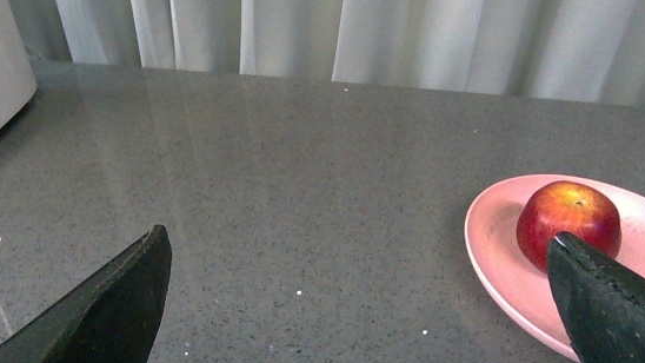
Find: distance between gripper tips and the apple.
13.3 inches
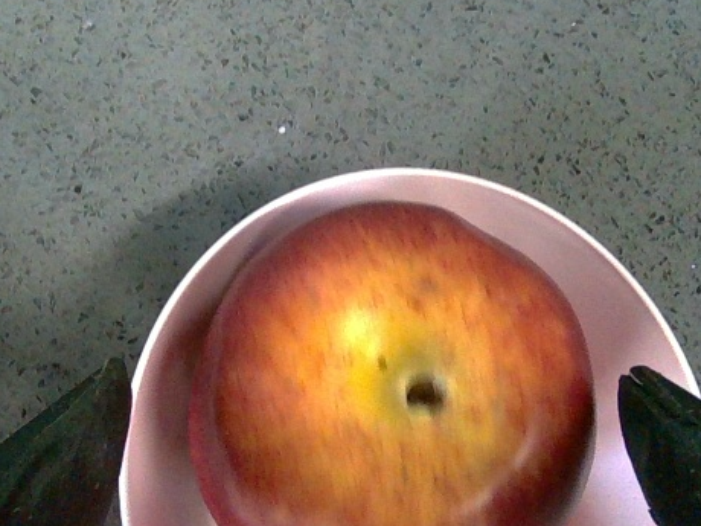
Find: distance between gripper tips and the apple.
0.5 inches
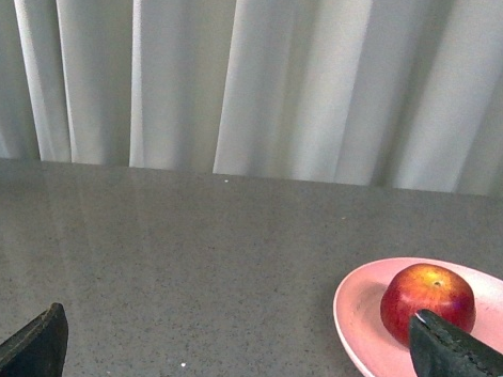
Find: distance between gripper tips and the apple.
13.3 inches
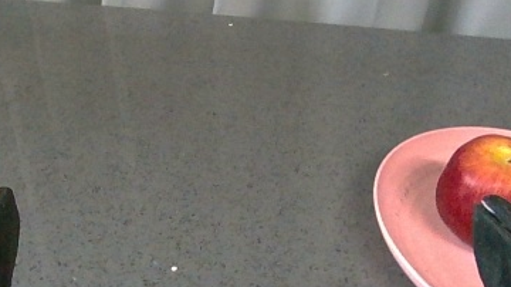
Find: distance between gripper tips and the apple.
13.3 inches
